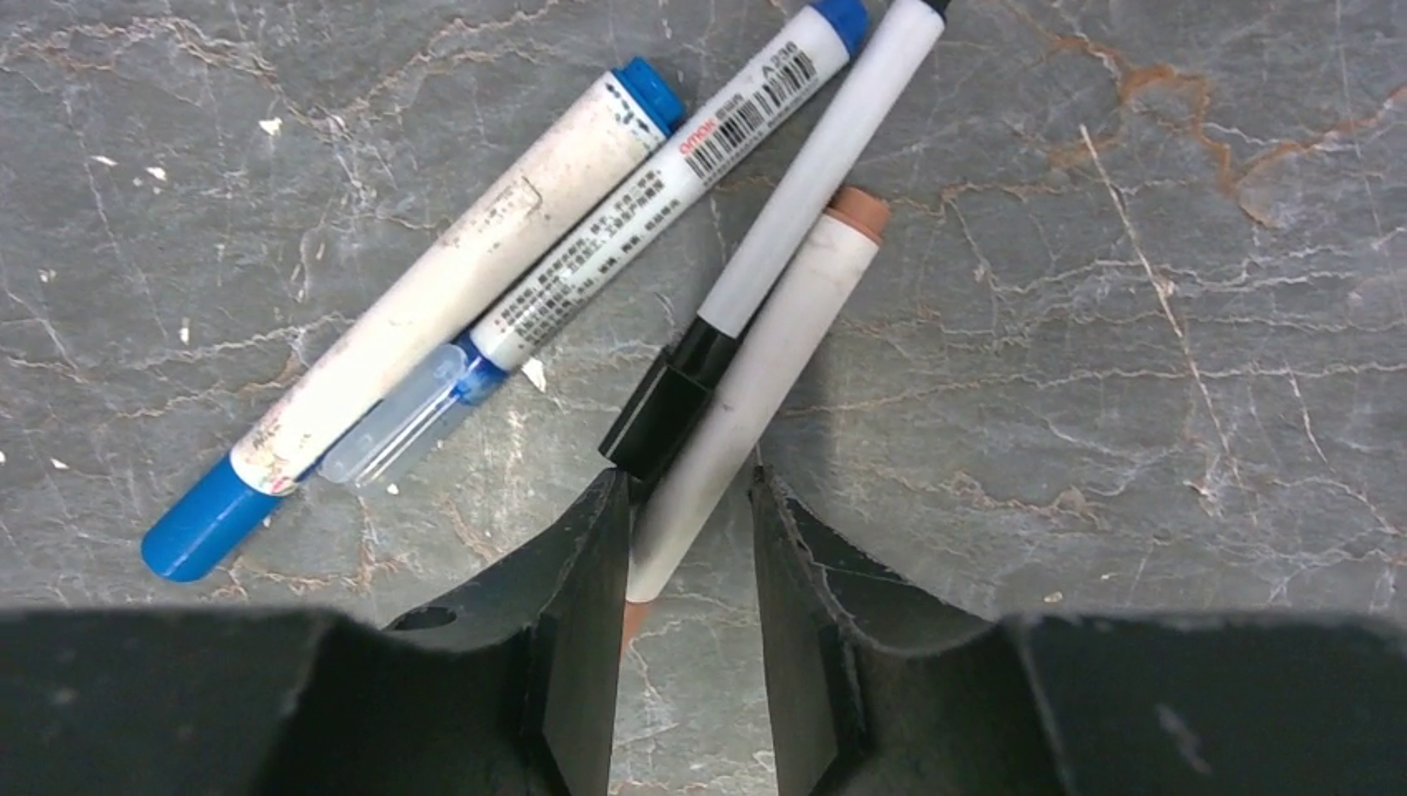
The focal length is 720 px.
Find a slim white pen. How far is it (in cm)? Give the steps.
Location: (837, 252)
Edges: (717, 393), (765, 423)
Size in the image = √((765 − 717)² + (423 − 393)²) = 57 px
Real size ≈ 1.1 cm
Depth = focal length × real size / size in the image = 720 × 1.1 / 57 = 13.9 cm
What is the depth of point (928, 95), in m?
0.133
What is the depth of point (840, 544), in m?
0.101
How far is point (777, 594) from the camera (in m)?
0.099
